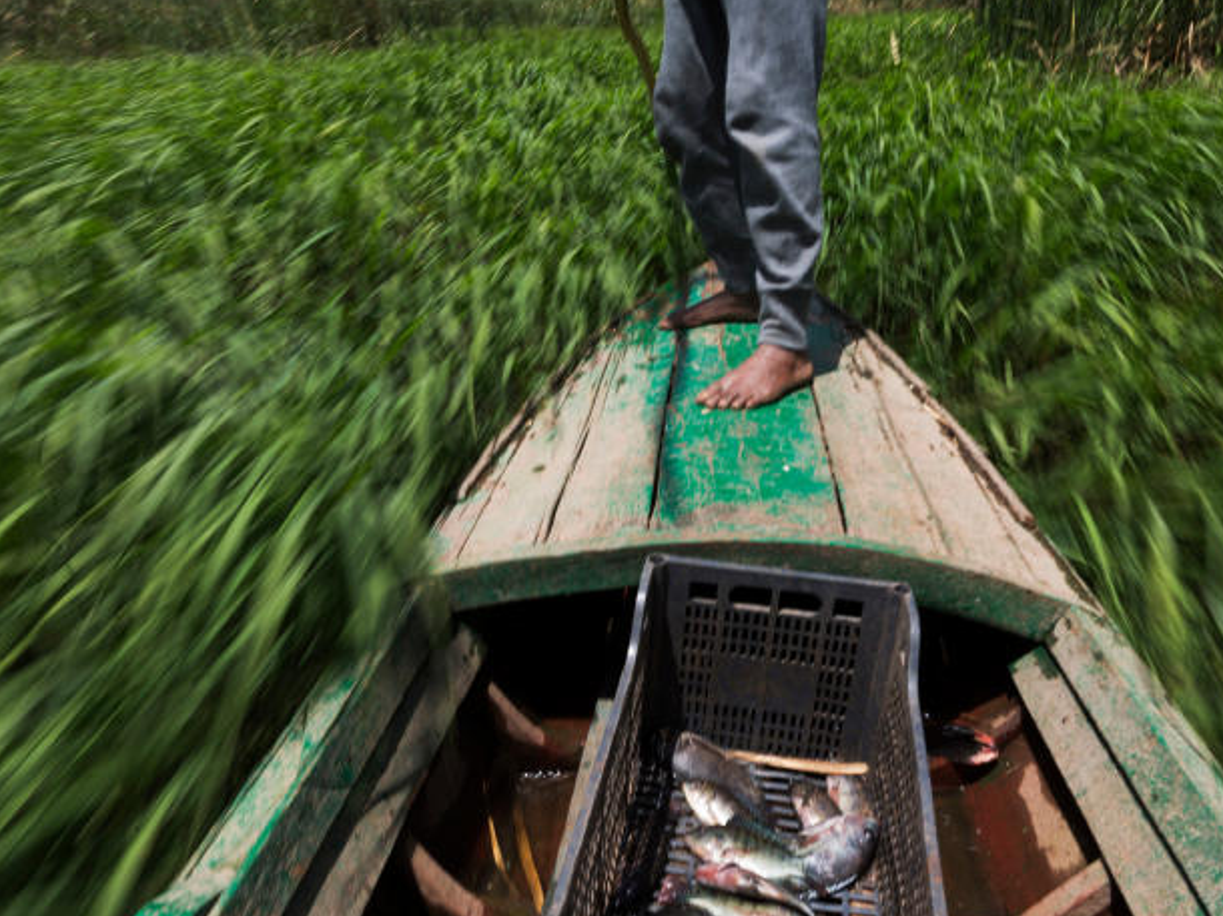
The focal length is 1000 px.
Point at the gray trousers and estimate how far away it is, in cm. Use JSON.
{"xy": [752, 93], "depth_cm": 177.1}
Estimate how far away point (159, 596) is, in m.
1.197
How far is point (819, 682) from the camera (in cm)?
143.1
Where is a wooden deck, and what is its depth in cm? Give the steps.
Pixel: (748, 480)
Endpoints: (484, 462), (1025, 510)
Span in the image = √((1025 − 484)² + (510 − 462)²) = 543 px
Physical span ≈ 84.6 cm
Distance from the camera = focal length × physical span ÷ span in the image = 1000 × 84.6 ÷ 543 = 155.8 cm
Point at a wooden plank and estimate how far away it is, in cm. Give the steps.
Pixel: (756, 552)
Endpoints: (450, 570), (1069, 606)
Span in the image = √((1069 − 450)² + (606 − 570)²) = 620 px
Physical span ≈ 84.6 cm
Distance from the camera = focal length × physical span ÷ span in the image = 1000 × 84.6 ÷ 620 = 136.5 cm
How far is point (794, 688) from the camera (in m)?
1.437
